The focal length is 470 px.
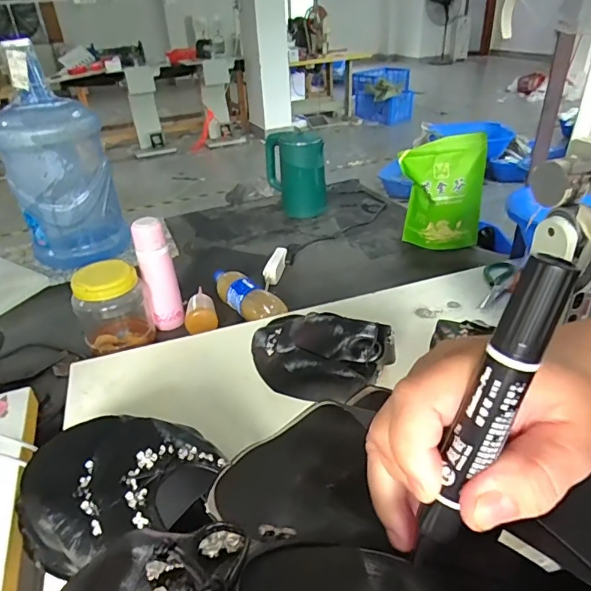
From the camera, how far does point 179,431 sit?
557 millimetres

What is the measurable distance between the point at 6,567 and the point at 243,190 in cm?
234.1

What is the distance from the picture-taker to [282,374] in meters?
0.739

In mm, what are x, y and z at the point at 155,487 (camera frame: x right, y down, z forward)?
(-144, 197, 488)

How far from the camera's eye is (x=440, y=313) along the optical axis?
2.861ft

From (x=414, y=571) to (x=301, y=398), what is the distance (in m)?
0.516

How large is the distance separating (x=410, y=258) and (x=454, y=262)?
106 mm

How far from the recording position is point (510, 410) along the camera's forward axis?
0.157 m

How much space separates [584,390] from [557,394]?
15 mm

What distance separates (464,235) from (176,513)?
37.56 inches

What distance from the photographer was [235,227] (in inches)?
54.65

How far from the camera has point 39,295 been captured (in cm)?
109.7

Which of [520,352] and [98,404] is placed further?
[98,404]

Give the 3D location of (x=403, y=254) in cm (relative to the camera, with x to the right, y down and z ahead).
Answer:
(27.6, -10.5, 120.6)

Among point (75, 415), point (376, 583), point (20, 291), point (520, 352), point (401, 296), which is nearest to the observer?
point (520, 352)

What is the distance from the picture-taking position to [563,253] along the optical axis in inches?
16.10

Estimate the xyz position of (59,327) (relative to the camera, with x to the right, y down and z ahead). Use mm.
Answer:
(-519, 71, 1042)

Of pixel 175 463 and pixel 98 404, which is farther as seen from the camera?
pixel 98 404

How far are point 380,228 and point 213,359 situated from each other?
0.706m

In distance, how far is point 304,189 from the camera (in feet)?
4.500

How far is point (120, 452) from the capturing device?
1.705ft

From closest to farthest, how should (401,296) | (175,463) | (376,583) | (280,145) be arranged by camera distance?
(376,583)
(175,463)
(401,296)
(280,145)

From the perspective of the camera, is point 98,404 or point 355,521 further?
point 98,404
